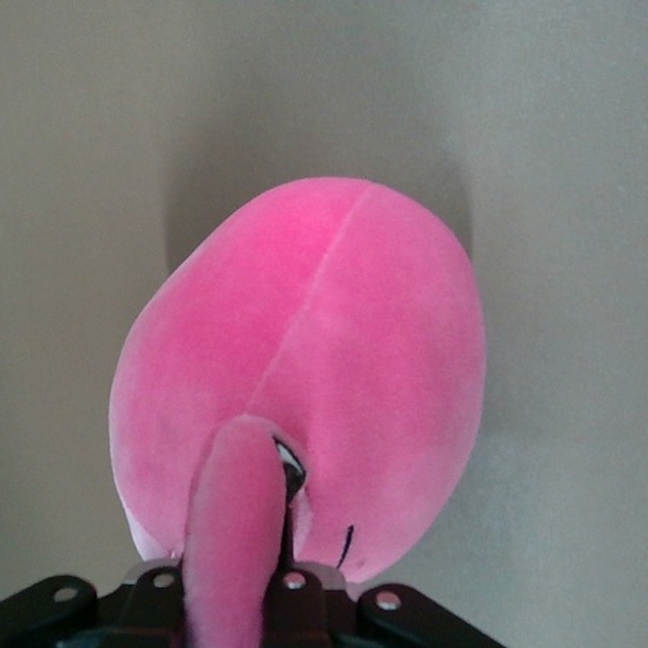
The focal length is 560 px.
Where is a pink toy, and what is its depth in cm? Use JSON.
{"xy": [319, 331], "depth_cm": 16.0}
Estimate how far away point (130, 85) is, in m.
0.27
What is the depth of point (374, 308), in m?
0.17
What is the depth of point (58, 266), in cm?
32.4
